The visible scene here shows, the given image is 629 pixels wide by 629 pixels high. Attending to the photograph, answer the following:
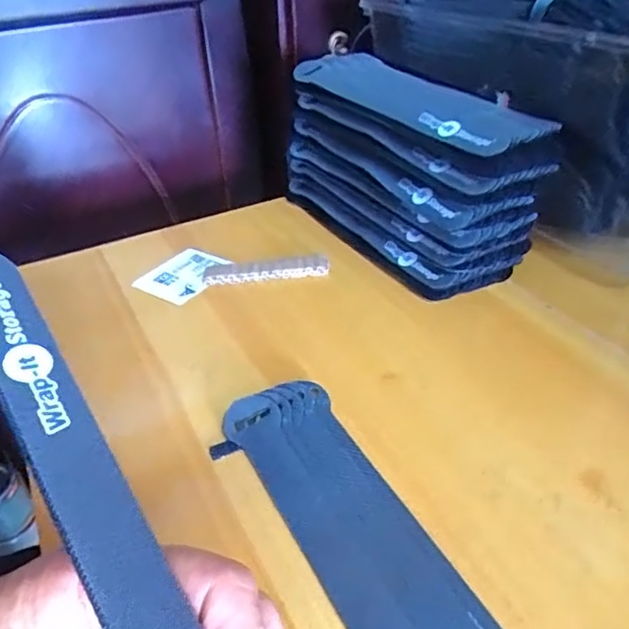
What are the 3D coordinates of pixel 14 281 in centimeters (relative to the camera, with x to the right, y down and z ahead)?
(-9.7, -1.1, 18.3)

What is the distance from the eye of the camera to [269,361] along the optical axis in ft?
1.034

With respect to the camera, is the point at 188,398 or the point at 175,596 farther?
the point at 188,398

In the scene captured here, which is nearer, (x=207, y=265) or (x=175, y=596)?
(x=175, y=596)

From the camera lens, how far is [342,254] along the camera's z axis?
1.388 feet

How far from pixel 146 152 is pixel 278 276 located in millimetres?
249

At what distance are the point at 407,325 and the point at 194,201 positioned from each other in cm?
32.9

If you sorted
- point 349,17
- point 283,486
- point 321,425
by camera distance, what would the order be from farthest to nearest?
point 349,17 > point 321,425 > point 283,486

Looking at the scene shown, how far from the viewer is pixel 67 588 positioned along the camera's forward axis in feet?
0.509

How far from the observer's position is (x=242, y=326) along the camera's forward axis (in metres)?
0.346

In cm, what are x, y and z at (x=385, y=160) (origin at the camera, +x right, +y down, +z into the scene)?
(4.8, -10.5, 38.8)

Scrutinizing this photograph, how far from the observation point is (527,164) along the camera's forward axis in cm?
32.7

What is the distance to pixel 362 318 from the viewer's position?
353 mm

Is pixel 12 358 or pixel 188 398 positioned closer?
pixel 12 358

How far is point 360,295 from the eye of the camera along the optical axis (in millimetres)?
378

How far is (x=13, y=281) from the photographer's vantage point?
0.603 feet

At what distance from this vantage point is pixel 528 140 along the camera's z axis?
0.328 meters

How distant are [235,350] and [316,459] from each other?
3.71 inches

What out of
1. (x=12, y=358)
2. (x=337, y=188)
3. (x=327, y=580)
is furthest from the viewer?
(x=337, y=188)

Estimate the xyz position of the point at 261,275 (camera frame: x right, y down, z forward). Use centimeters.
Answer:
(-3.7, -2.7, 39.0)

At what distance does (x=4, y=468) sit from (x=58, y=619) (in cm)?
51.4

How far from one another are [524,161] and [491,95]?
0.082 meters

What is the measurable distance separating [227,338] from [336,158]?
17.8 cm
